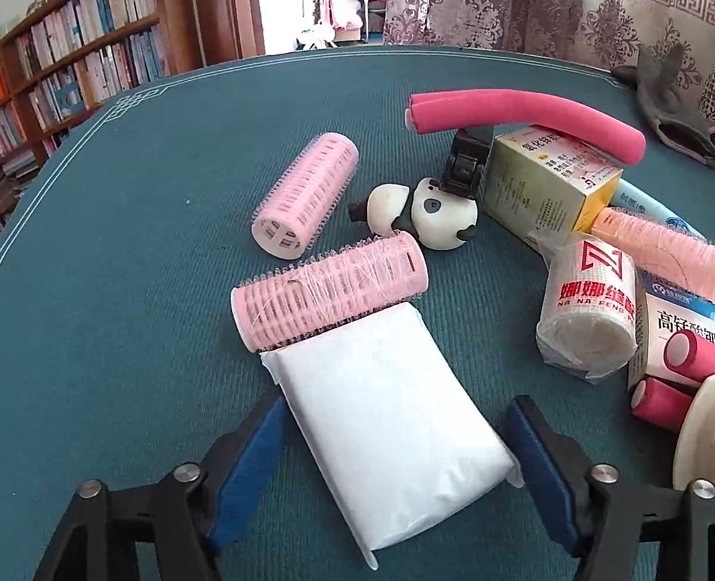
i need the depth for the spot at (607, 199)
[centimetres] Answer in JSON. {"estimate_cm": 14.5}
Which is closer to the camera if you compare the spot at (690, 184) and the spot at (274, 559)? Answer in JSON. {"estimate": "spot at (274, 559)"}
In terms of distance to the camera, which is greater: the spot at (505, 189) or the spot at (166, 433)? Answer in JSON. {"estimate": "spot at (505, 189)"}
I need the depth offset of the spot at (111, 284) relative to the spot at (156, 573), please. [centimetres] Answer in JSON. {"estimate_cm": 8.4}
What's the spatial distance between the spot at (505, 189) and the spot at (274, 559) (centimetres)? Answer in JSON. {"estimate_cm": 17.7}
I want to know how far the spot at (166, 433) is from the spot at (690, 184). [centimetres] Answer in JSON. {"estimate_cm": 38.6}
Say how far the spot at (111, 284) is from the spot at (156, 573). [centimetres] Answer in JSON. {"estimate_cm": 14.5}
